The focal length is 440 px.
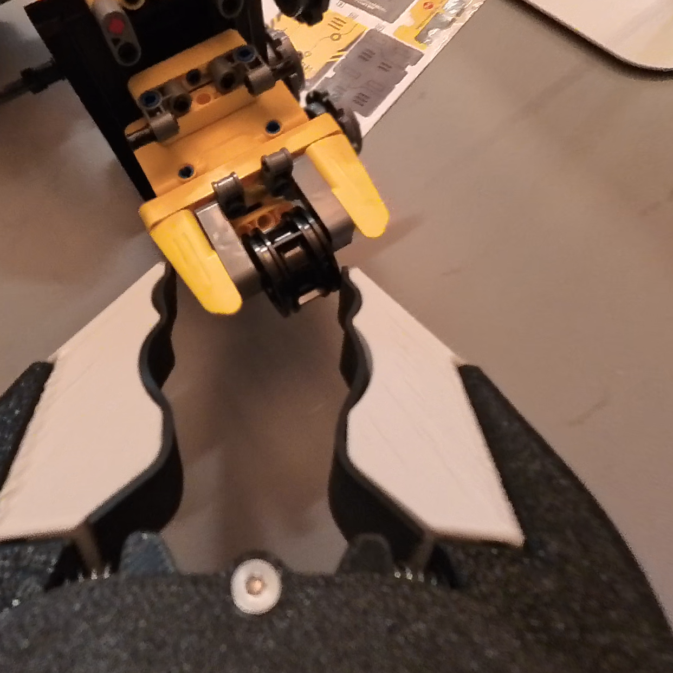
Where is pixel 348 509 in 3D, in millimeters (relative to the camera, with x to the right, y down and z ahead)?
(1, 30, 80)

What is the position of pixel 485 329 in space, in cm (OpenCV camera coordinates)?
(6.1, -0.4, 20.1)

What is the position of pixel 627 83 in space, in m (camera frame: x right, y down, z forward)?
(0.140, -0.126, 0.236)

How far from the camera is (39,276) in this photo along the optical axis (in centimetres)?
19.6

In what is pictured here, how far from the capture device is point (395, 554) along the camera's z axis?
72 mm

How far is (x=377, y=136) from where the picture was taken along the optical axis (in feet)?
0.734

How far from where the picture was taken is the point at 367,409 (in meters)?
0.084

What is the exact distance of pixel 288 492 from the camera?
0.179 m

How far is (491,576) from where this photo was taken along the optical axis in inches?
2.50

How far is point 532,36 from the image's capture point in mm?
243

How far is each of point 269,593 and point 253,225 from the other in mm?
101

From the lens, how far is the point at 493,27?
0.244m

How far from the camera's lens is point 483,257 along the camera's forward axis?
0.209 metres
